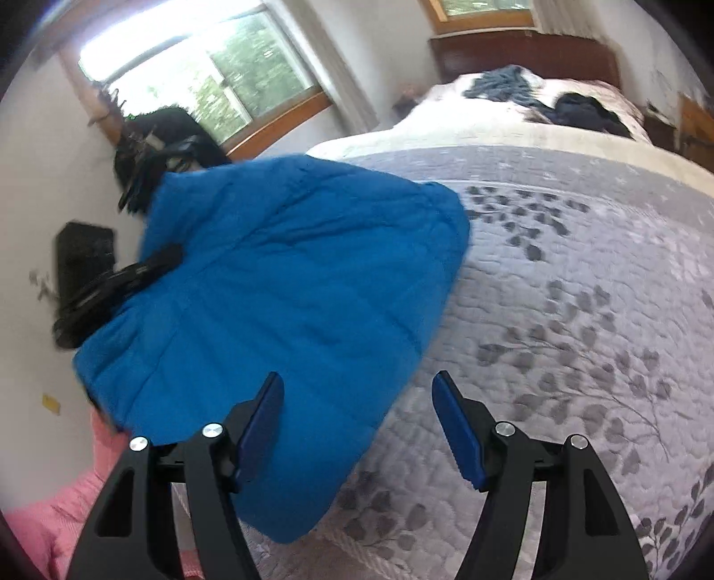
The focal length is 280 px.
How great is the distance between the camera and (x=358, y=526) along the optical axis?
0.189 meters

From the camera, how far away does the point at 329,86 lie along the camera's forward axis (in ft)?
5.309

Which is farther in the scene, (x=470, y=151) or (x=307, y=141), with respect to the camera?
(x=307, y=141)

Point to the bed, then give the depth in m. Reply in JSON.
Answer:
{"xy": [580, 277], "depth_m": 0.232}

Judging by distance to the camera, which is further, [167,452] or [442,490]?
[442,490]

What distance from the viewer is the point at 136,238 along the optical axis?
107.0cm

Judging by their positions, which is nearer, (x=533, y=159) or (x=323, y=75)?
(x=533, y=159)

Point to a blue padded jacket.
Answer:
(286, 304)

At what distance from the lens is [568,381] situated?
0.181 meters

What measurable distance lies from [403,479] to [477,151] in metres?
0.567

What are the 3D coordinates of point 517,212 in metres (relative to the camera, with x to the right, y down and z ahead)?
(0.230, -0.131, 0.325)

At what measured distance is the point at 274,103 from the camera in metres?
1.574

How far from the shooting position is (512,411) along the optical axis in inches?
7.74

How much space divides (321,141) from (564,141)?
188.0 centimetres

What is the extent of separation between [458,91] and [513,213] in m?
2.188

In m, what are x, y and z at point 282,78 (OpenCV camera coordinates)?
(-0.568, -1.740, 1.529)

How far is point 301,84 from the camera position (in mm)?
1677

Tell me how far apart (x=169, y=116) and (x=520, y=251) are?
55.72 inches

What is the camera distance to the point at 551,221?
0.290m
